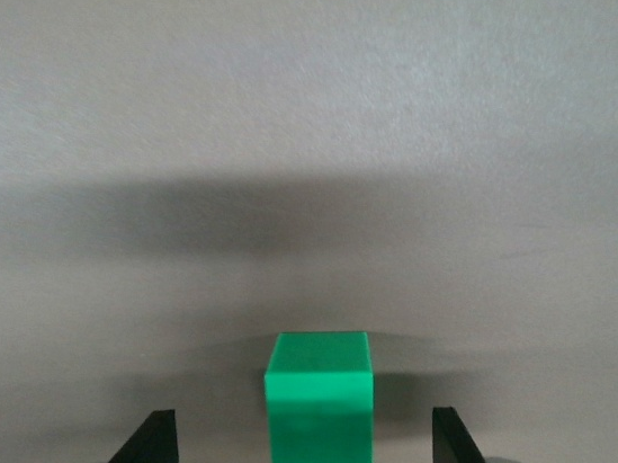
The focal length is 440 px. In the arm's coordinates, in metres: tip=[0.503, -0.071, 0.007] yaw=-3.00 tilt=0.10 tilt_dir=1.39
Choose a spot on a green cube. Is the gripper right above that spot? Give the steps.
Green cube: at (320, 376)
Where the gripper would land: (305, 416)
Gap right in the picture ≈ 0.008 m
Gap up in the picture ≈ 0.027 m
Picture right, in the arm's axes = (cos(yaw), sin(yaw)) = (cos(-3.00), sin(-3.00)) = (-0.990, -0.141)
Picture up, in the arm's axes = (-sin(yaw), cos(yaw)) = (0.141, -0.990)
Move = gap right * picture right + gap up * picture up = 0.008 * (-0.990, -0.141) + 0.027 * (0.141, -0.990) = (-0.004, -0.028) m
Goal = tip + move = (0.503, -0.071) + (-0.004, -0.028) = (0.499, -0.099) m
Distance to move = sqrt((-0.004)^2 + (-0.028)^2) = 0.028 m
Lined up (within 0.02 m)? 0.028 >= 0.02, so no
